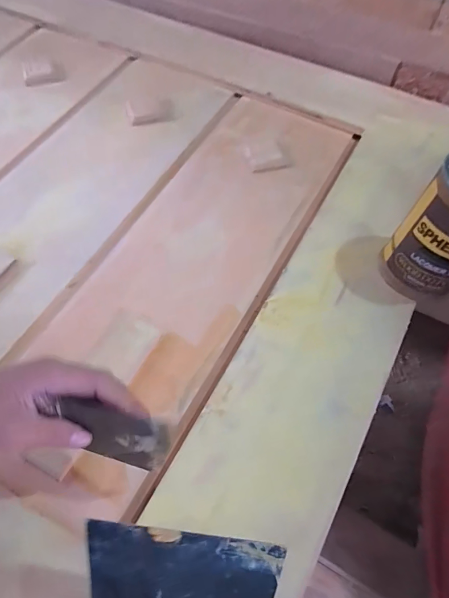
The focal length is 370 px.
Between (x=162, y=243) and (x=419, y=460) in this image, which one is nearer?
(x=162, y=243)

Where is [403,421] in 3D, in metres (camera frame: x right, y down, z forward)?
(0.639, 0.471, 1.352)

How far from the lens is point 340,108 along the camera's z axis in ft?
2.611

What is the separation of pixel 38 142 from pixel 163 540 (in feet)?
2.144

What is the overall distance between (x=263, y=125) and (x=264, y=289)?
1.085 feet

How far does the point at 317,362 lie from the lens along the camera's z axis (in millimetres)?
432

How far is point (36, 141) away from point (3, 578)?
629 millimetres

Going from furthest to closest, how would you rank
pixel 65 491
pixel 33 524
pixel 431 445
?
pixel 431 445, pixel 65 491, pixel 33 524

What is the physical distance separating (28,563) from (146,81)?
78.8 cm

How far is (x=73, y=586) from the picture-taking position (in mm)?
262

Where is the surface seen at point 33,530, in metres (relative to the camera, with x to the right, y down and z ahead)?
(-0.179, 0.218, 0.285)

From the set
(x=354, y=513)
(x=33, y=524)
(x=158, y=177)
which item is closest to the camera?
(x=33, y=524)

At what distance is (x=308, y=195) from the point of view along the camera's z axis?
0.638 m

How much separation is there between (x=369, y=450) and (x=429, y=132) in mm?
1036

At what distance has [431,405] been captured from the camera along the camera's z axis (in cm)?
133.9

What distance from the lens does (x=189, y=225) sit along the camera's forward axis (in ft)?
1.818

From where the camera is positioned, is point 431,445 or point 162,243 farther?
point 431,445

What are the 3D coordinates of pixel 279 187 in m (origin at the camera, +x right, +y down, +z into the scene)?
(0.075, -0.148, 0.634)

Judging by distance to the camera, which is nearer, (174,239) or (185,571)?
(185,571)

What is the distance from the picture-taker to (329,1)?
0.852 meters

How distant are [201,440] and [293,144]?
52.1 cm

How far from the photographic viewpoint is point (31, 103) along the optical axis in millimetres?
714

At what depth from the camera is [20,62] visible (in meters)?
0.768
